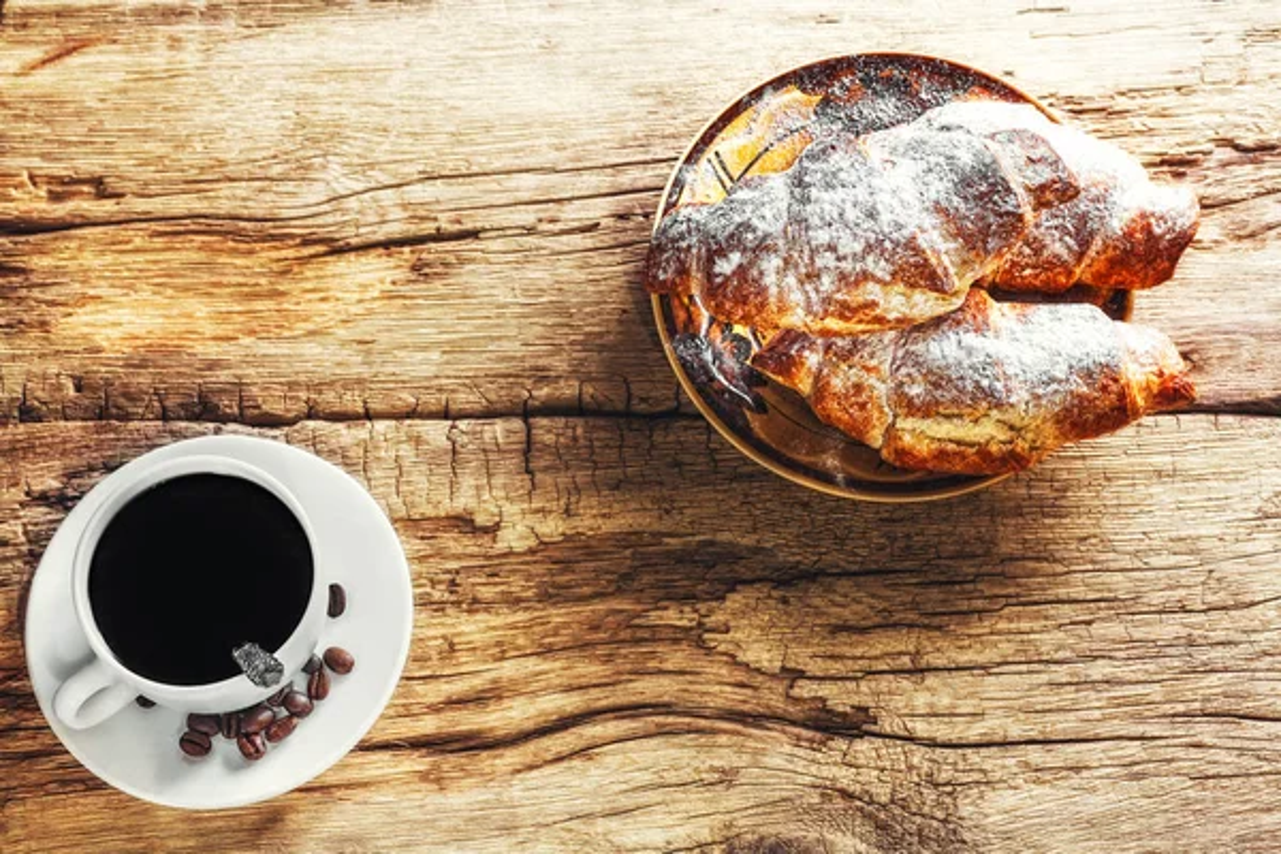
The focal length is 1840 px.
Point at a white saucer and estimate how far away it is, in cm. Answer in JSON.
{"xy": [334, 718], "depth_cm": 71.4}
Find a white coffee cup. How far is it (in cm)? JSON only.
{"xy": [127, 684], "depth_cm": 67.5}
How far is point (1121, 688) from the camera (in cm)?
78.6
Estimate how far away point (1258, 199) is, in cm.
81.6
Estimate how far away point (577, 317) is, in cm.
79.6
